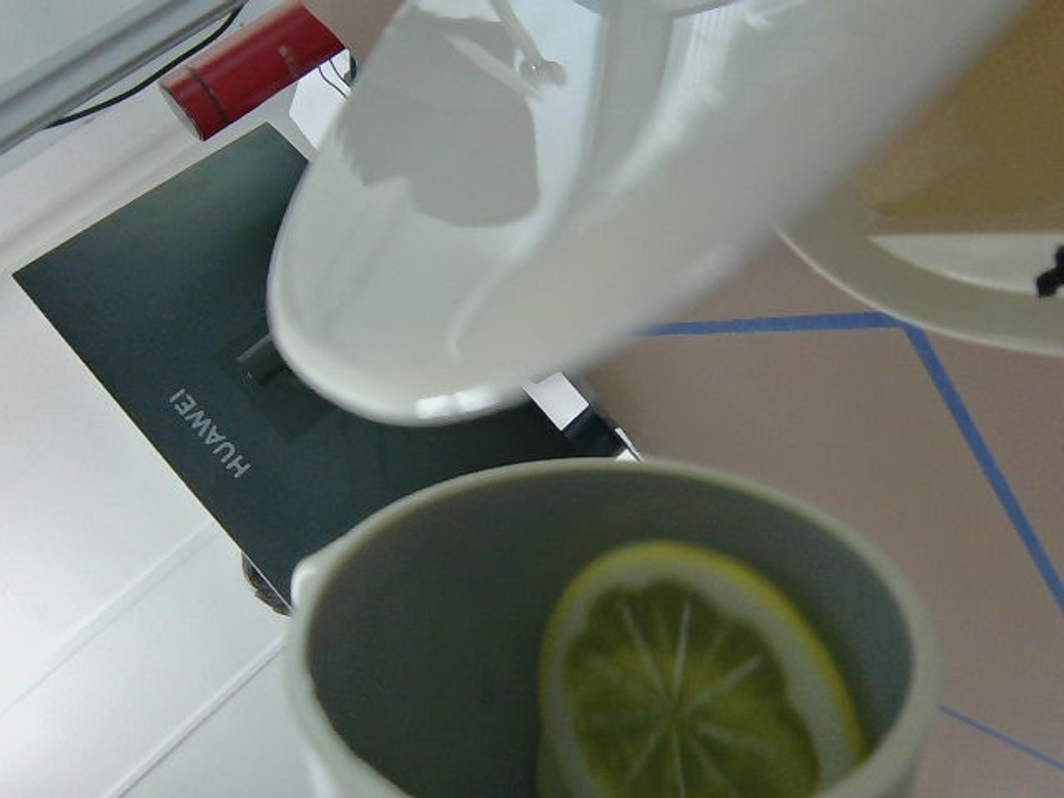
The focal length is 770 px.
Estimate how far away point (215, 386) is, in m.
0.751
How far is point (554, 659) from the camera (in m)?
0.153
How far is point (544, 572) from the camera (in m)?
0.150
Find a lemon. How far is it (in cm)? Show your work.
Position in the image: (699, 700)
Opposite edges: (539, 669), (838, 669)
Span in the image = 838 - 539 = 299 px
Physical span ~ 5.6 cm
Distance from the camera = focal length * physical span / span in the image = 770 * 5.6 / 299 = 14.4 cm
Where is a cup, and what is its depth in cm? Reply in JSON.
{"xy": [401, 667], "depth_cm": 13.9}
